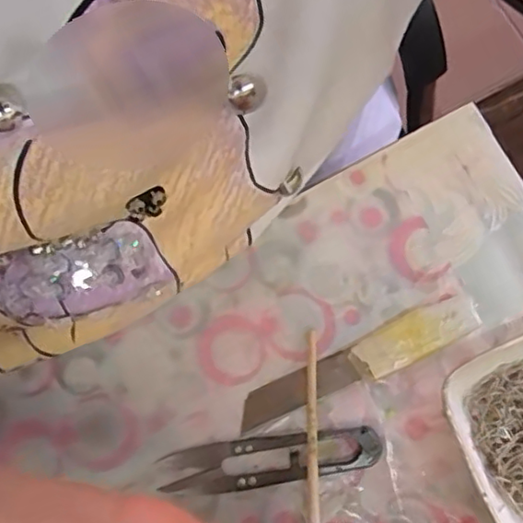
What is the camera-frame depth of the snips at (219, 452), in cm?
28.2
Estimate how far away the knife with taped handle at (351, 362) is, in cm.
28.7
